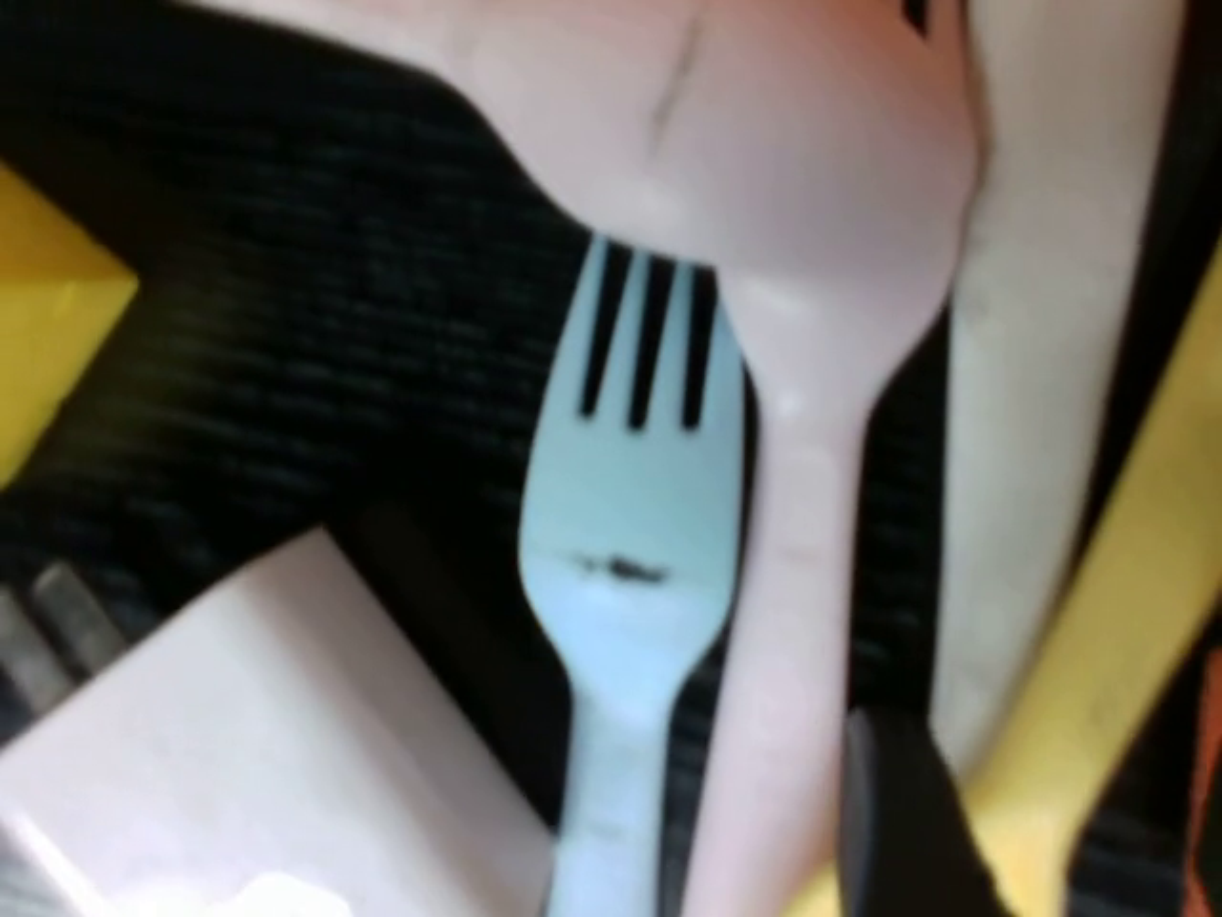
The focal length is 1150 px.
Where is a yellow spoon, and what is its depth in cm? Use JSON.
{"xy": [1058, 734], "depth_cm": 14.3}
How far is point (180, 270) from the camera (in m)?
0.16
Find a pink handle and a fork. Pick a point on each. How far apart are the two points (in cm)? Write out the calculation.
Pink handle: at (766, 830), depth ≈ 15.4 cm
Fork: at (631, 511), depth ≈ 14.9 cm
Offset across the image ≈ 4.6 cm
Depth offset = 15.4 − 14.9 = 0.5 cm
Straight-line distance = √(offset across the image² + depth offset²) = √(4.6² + 0.5²) = 4.6 cm
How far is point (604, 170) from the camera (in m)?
0.14
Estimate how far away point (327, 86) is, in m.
0.16
